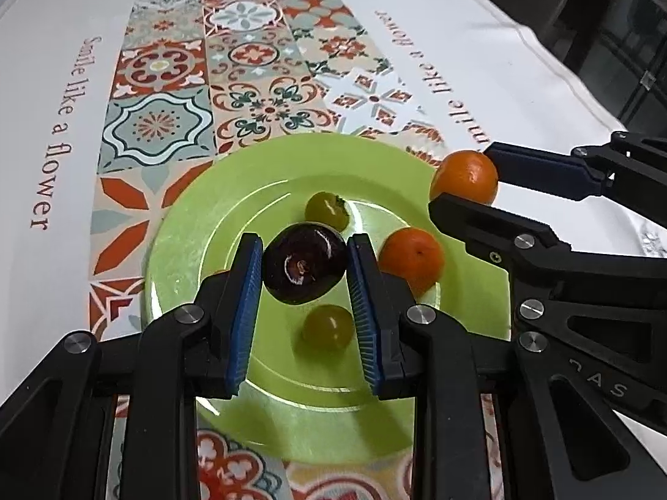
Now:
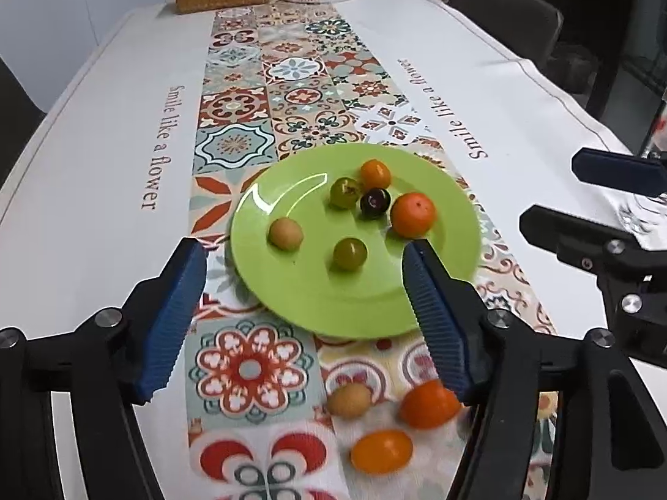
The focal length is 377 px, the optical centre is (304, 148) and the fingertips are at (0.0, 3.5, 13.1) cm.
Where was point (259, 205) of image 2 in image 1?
[190, 234]
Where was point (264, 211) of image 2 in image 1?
[198, 245]
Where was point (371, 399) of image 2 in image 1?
out of view
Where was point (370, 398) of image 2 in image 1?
out of view
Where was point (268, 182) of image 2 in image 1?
[205, 194]
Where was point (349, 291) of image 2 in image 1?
[327, 382]
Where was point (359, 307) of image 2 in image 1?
[343, 406]
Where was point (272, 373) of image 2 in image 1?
[225, 498]
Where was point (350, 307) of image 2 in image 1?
[330, 407]
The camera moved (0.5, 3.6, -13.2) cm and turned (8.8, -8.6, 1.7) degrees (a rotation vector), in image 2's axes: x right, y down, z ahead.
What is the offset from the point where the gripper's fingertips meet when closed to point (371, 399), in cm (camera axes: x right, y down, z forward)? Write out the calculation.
Match in image 1: out of view, so can't triangulate
Estimated depth ≈ 20.1 cm
Right of the camera ≈ 4.3 cm
Down from the camera ≈ 16.2 cm
Offset = (right, down, depth) - fingertips = (4.3, 16.2, 20.1) - (0.0, 3.5, 13.1) = (4.3, 12.7, 7.0) cm
Would the fingertips close on that exact spot? no
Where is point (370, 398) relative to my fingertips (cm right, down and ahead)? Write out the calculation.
Match in image 1: out of view, so can't triangulate
Estimated depth ≈ 20.0 cm
Right of the camera ≈ 4.2 cm
Down from the camera ≈ 16.0 cm
Offset = (right, down, depth) - fingertips = (4.2, 16.0, 20.0) - (0.0, 3.5, 13.1) = (4.2, 12.5, 6.9) cm
Would the fingertips close on that exact spot? no
